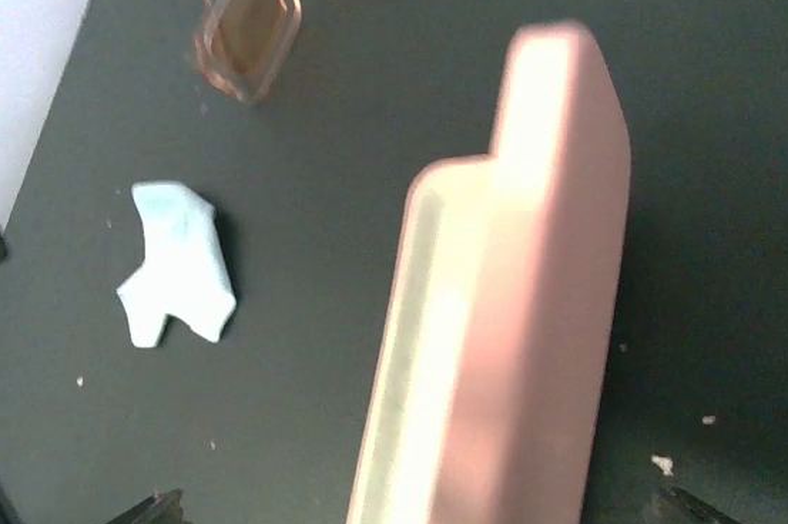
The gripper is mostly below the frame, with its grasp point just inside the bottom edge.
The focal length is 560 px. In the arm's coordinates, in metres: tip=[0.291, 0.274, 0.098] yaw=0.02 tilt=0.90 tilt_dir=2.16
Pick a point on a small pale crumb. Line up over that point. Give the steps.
Small pale crumb: at (659, 460)
Going straight down, the gripper lands at: (591, 500)
Offset right in the picture ≈ 0.020 m
Offset up in the picture ≈ 0.012 m
Picture right, in the arm's axes = (cos(yaw), sin(yaw)) = (cos(0.02), sin(0.02)) = (1.000, 0.020)
Picture up, in the arm's axes = (-sin(yaw), cos(yaw)) = (-0.020, 1.000)
Move = offset right * picture right + offset up * picture up = 0.020 * (1.000, 0.020) + 0.012 * (-0.020, 1.000) = (0.020, 0.012) m
New position = tip + move = (0.291, 0.274) + (0.020, 0.012) = (0.311, 0.286) m
Length of the move = sqrt(0.020^2 + 0.012^2) = 0.023 m
Lined up already (within 0.02 m)? 0.023 >= 0.02, so no
